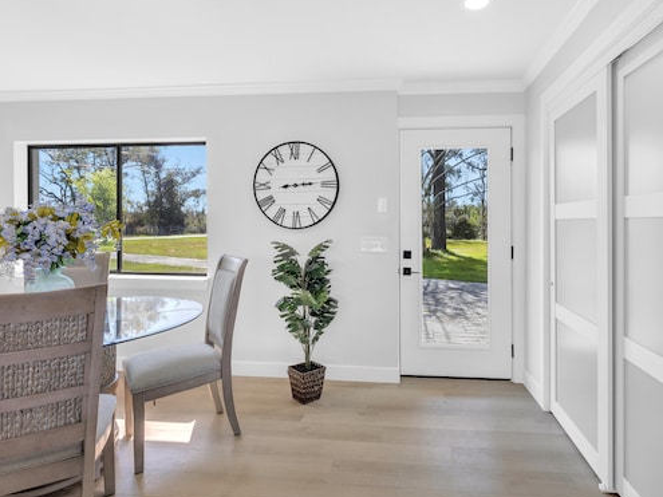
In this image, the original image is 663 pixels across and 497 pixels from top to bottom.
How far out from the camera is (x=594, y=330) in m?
2.42

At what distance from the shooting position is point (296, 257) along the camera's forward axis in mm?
3745

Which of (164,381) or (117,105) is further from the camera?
(117,105)

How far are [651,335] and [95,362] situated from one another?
2060 mm

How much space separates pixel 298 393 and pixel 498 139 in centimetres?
243

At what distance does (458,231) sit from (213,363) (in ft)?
7.11

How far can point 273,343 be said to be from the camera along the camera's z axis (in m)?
3.77

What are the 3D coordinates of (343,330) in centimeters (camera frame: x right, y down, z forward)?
(9, 64, 372)

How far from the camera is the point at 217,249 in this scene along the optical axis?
12.5 feet

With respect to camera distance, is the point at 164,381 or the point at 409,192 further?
the point at 409,192

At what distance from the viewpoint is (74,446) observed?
1518 mm

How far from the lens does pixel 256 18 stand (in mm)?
2525

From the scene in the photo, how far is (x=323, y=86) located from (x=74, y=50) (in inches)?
68.3

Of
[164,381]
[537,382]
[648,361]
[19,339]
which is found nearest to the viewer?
[19,339]

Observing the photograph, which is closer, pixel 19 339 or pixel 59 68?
pixel 19 339

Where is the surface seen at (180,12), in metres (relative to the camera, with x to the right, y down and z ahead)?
(-0.80, -1.25, 2.43)

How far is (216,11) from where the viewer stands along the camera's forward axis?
2439 millimetres

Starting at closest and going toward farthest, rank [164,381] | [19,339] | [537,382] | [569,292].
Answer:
1. [19,339]
2. [164,381]
3. [569,292]
4. [537,382]

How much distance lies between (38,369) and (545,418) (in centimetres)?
287

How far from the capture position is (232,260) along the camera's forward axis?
2805 mm

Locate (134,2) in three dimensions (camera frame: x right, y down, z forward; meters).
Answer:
(-0.99, -1.24, 2.30)

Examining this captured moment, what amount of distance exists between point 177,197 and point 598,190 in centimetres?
316

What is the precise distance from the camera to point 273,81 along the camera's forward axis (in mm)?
3588
